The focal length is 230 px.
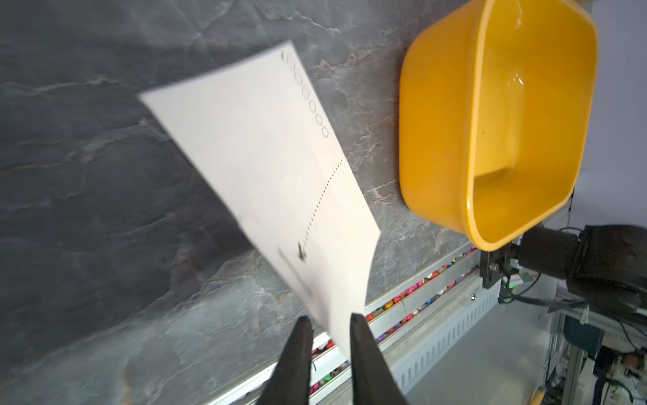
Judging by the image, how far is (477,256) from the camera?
0.31 metres

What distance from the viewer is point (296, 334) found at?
78mm

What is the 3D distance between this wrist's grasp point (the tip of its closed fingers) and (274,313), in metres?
0.07

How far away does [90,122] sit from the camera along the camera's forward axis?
9.2 cm

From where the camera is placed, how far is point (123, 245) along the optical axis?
0.10m

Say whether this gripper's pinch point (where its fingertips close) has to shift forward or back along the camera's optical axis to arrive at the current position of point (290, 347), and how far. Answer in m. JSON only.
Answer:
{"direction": "back", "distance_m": 0.021}

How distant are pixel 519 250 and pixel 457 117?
0.30 meters

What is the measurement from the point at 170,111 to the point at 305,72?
7.5 cm

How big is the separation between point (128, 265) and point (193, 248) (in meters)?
0.03

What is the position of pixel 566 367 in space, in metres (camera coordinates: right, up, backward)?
(0.924, -0.605, -0.870)

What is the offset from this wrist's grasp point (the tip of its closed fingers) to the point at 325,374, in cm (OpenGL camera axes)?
(-0.1, -8.6, -9.4)

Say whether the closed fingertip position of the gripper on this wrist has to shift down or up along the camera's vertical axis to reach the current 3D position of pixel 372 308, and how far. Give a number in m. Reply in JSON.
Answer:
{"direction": "down", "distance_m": 0.043}

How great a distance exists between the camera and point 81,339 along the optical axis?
0.332 ft

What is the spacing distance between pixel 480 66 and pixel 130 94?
0.17 metres

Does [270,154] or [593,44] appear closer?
[270,154]

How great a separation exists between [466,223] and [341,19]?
142mm

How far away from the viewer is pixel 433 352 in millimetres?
275

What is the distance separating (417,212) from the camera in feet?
0.62

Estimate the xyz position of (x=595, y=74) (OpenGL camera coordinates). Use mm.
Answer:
(276, 120, -232)

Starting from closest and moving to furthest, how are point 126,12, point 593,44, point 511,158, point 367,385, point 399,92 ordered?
point 367,385 → point 126,12 → point 399,92 → point 593,44 → point 511,158

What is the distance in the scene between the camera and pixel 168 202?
0.11m

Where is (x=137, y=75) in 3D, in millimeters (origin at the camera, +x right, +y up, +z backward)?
(-81, 50, -97)

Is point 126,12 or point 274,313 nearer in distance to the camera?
point 126,12

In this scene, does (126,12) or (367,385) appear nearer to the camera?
(367,385)

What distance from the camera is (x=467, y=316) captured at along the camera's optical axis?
0.31 meters

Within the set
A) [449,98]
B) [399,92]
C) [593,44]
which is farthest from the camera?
[593,44]

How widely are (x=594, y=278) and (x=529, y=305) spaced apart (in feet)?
0.82
